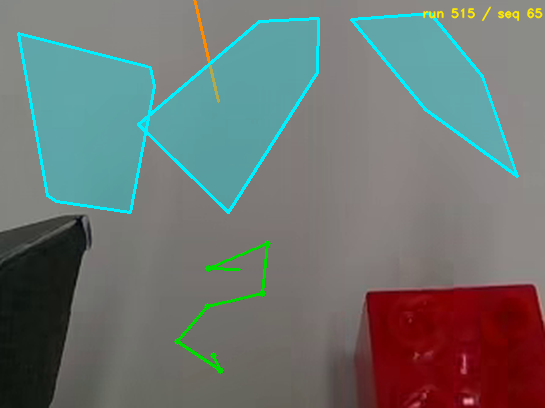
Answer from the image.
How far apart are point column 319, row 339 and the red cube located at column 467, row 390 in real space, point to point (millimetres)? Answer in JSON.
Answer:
{"estimate_mm": 47}
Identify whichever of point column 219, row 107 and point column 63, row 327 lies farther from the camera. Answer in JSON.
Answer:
{"estimate": "point column 219, row 107"}
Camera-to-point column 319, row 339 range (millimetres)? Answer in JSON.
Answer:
{"estimate_mm": 153}
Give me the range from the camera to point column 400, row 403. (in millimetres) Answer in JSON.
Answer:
{"estimate_mm": 111}
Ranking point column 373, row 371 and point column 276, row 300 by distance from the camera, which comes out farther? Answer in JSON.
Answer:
{"estimate": "point column 276, row 300"}
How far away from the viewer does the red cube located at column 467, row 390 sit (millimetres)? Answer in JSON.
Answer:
{"estimate_mm": 110}
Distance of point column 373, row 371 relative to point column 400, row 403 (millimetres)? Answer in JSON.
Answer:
{"estimate_mm": 7}
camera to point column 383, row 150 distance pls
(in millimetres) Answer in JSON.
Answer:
{"estimate_mm": 179}
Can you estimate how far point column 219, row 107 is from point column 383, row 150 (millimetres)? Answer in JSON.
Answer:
{"estimate_mm": 48}
